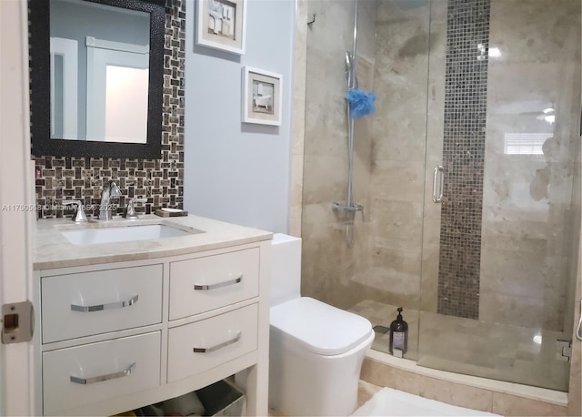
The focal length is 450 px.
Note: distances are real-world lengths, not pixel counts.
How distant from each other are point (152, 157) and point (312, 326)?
3.33 ft

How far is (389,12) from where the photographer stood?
315 cm

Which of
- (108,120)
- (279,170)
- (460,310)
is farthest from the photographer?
(460,310)

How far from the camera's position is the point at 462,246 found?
119 inches

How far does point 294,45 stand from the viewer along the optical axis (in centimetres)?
256

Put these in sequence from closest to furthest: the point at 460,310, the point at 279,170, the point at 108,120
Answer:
the point at 108,120 → the point at 279,170 → the point at 460,310

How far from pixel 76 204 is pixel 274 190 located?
1.07 m

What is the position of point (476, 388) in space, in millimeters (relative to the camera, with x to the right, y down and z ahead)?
(872, 847, 2125)

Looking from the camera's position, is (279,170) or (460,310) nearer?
(279,170)

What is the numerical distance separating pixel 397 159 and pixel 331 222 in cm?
73

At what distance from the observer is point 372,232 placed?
3.28 m

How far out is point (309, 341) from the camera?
185cm

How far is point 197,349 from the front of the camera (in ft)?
4.56

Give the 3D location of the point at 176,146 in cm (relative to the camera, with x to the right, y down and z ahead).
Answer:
(-51, -28, 203)

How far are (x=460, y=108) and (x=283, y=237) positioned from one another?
1541 mm

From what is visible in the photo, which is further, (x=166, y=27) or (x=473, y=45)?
(x=473, y=45)

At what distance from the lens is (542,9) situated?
2.71 metres

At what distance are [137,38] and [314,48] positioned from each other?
3.76 ft

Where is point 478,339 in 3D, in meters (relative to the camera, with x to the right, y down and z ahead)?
(1.11, 0.77, 2.66)

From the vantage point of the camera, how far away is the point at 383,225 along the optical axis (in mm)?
3268

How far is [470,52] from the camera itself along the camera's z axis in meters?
2.93

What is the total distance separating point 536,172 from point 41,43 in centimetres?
270
